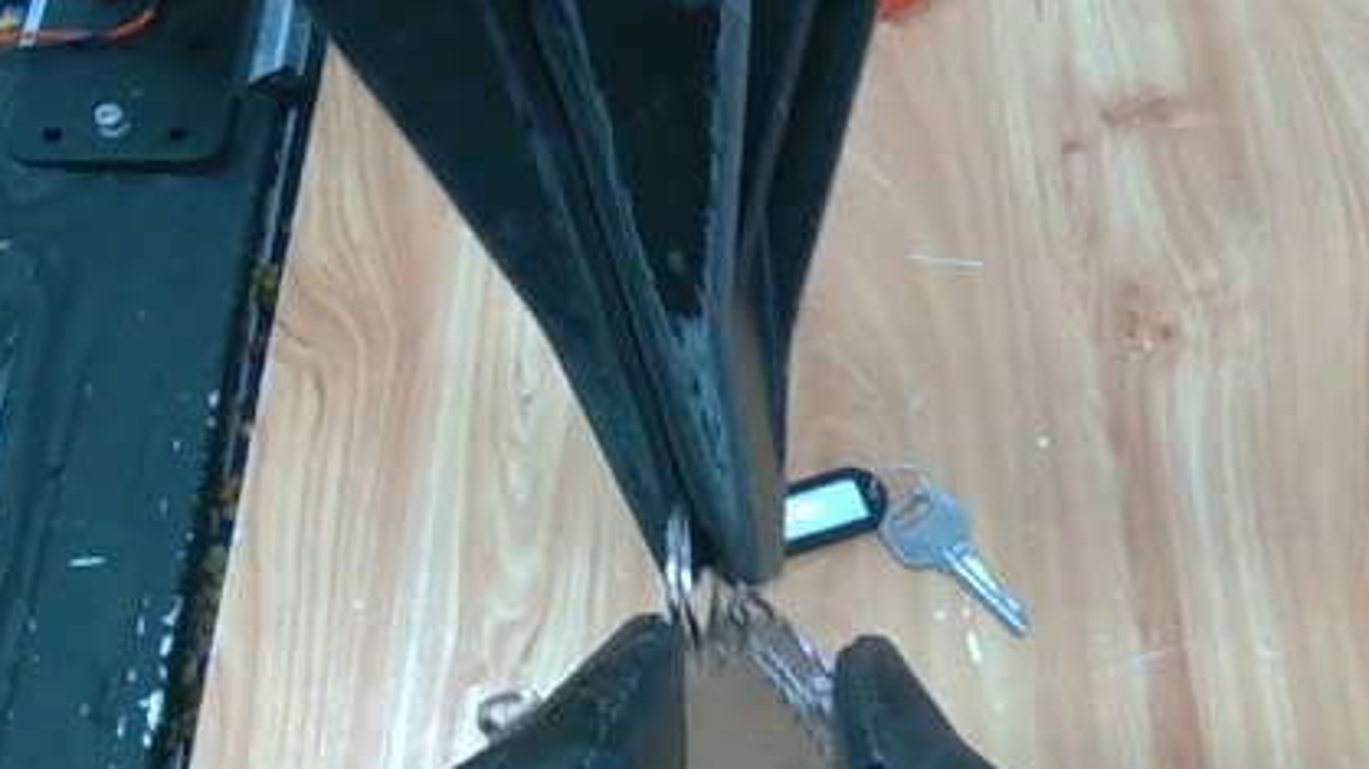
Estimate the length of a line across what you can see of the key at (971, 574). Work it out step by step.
Actual size ≈ 5.3 cm
Opposite edges: (897, 500), (1027, 630)
Apparent size = √((1027 − 897)² + (630 − 500)²) = 184 px
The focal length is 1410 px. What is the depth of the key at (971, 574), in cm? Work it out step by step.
Depth = focal length × actual size ÷ apparent size = 1410 × 5.3 ÷ 184 = 40.6 cm
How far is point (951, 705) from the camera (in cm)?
38.8
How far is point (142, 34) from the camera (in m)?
0.477
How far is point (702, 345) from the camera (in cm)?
13.8
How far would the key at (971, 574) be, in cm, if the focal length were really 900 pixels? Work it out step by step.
Depth = focal length × actual size ÷ apparent size = 900 × 5.3 ÷ 184 = 25.9 cm
